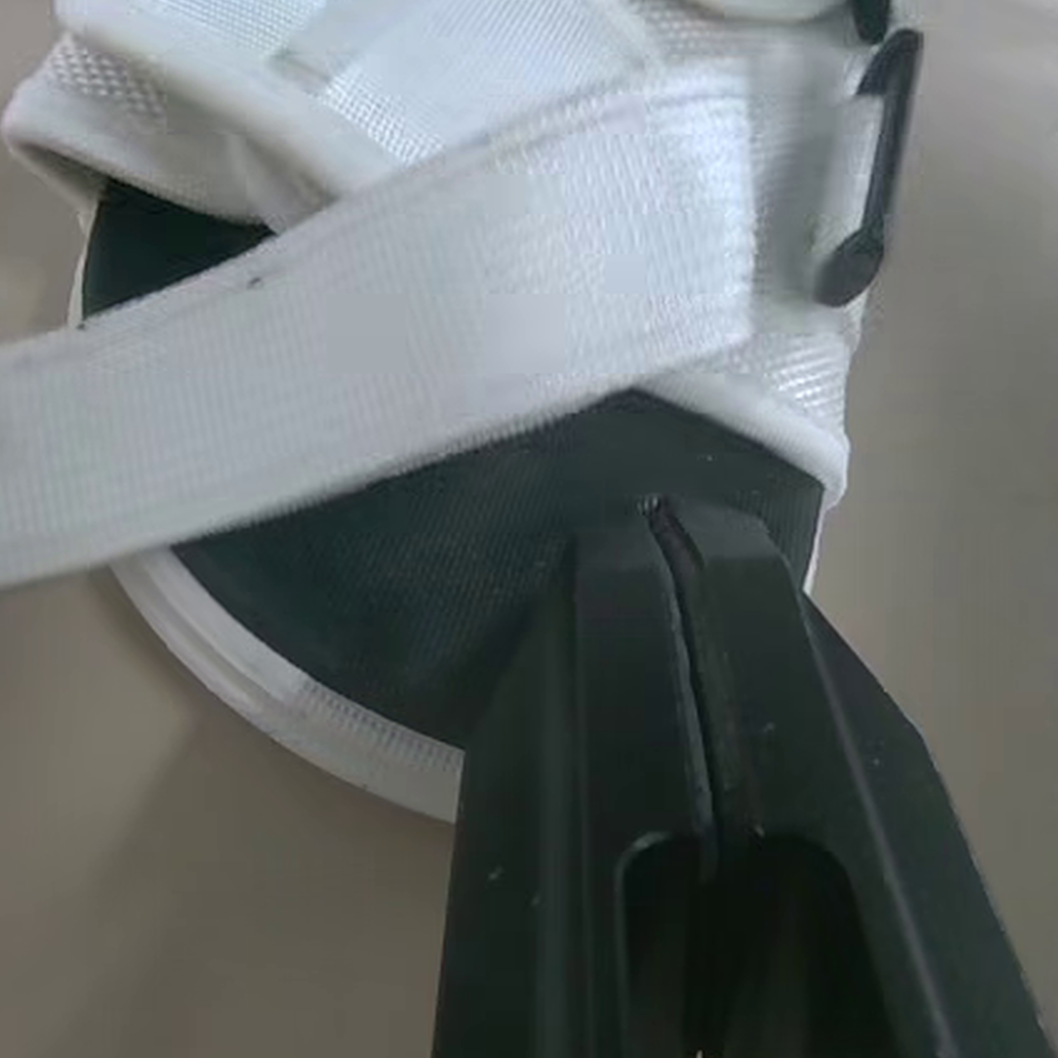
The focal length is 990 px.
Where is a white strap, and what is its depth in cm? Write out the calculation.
Location: (561, 262)
Endpoints: (286, 234), (379, 476)
Span in pixels = sqrt((379 - 286)^2 + (476 - 234)^2) = 259 px
Real span ≈ 2.4 cm
Depth = focal length * real span / span in pixels = 990 * 2.4 / 259 = 9.2 cm
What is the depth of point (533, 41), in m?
0.115
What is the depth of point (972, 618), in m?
0.136
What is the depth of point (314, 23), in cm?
10.5
